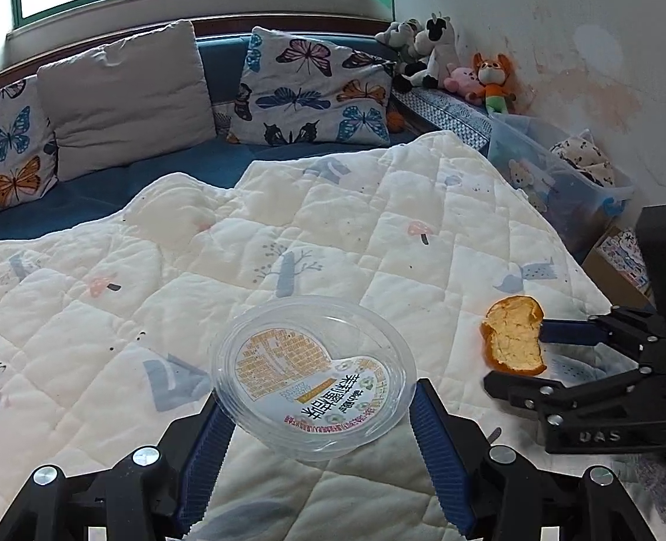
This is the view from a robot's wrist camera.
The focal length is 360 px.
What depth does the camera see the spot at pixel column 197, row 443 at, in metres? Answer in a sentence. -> Along the camera's viewing axis, the spot at pixel column 197, row 443 is 0.077 metres out.
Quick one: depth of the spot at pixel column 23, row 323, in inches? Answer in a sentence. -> Looking through the camera, the spot at pixel column 23, row 323 is about 8.0 inches away.
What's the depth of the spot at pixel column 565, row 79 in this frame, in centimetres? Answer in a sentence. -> The z-distance from the camera to the spot at pixel column 565, row 79 is 90.0 centimetres.
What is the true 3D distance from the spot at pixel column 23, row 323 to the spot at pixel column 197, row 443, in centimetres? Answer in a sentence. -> distance from the spot at pixel column 23, row 323 to the spot at pixel column 197, row 443 is roughly 24.3 centimetres
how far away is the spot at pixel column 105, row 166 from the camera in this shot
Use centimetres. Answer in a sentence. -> The distance from the camera to the spot at pixel column 105, row 166 is 103.1 centimetres.
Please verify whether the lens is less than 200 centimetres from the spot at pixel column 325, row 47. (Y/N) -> Y
